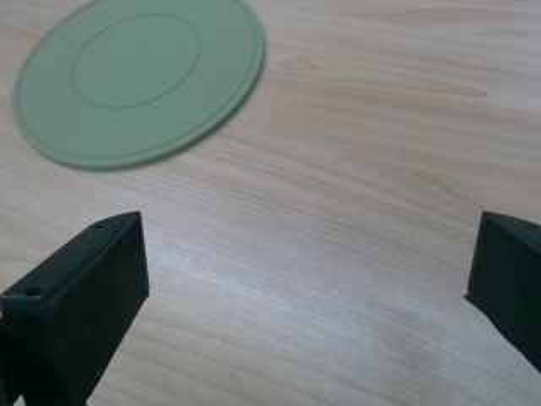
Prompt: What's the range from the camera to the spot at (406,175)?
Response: 0.173 meters

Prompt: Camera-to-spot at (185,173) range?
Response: 0.190 meters

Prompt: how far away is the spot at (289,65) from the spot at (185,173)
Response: 0.090 meters

